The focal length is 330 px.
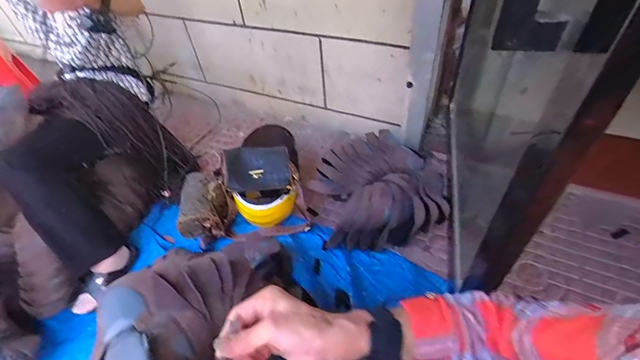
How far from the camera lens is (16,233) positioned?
93.0 cm

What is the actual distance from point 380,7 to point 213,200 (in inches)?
32.68

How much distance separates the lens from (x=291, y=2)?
3.780 ft

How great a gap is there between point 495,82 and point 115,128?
1.29 metres

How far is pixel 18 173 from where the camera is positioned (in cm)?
89.5

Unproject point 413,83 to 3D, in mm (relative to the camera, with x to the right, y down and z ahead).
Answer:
(320, -332, 1138)

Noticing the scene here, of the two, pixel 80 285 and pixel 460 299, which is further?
pixel 80 285

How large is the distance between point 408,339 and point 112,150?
1.12 m

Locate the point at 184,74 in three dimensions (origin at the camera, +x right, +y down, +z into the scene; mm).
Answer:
(-666, -522, 1638)

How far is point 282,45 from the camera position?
1.31 metres

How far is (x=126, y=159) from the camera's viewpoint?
3.724 feet

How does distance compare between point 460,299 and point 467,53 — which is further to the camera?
point 467,53

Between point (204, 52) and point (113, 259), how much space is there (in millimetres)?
958

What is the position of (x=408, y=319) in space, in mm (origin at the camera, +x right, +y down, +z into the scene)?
(94, 148, 352)

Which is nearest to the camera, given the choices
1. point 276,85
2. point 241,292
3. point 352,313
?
point 352,313

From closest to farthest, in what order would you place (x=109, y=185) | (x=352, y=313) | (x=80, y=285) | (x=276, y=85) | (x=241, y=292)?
1. (x=352, y=313)
2. (x=241, y=292)
3. (x=80, y=285)
4. (x=109, y=185)
5. (x=276, y=85)

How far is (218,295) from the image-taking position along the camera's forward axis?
52.3 centimetres

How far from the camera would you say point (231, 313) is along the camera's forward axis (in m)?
0.33

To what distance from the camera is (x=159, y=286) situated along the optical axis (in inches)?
19.28

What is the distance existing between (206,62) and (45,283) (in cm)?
106.8

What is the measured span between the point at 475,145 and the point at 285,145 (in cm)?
75.9

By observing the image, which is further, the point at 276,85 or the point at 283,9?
the point at 276,85

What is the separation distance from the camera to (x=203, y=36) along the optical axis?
1.45 meters
